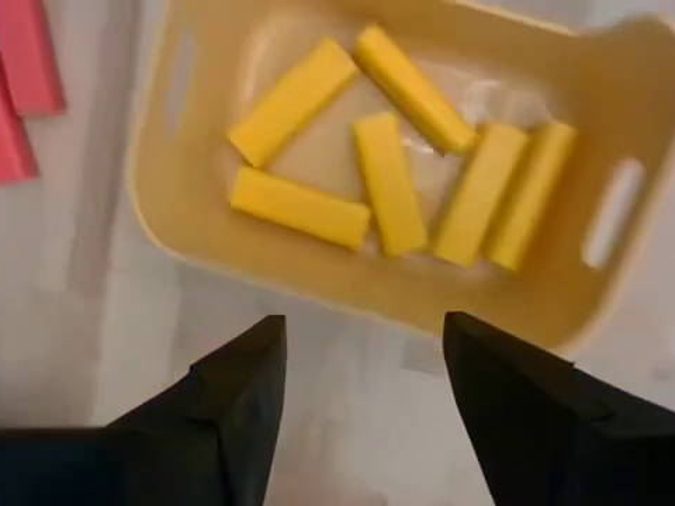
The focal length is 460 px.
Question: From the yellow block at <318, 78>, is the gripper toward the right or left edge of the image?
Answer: right

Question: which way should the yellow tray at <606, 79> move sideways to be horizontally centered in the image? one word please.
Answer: left

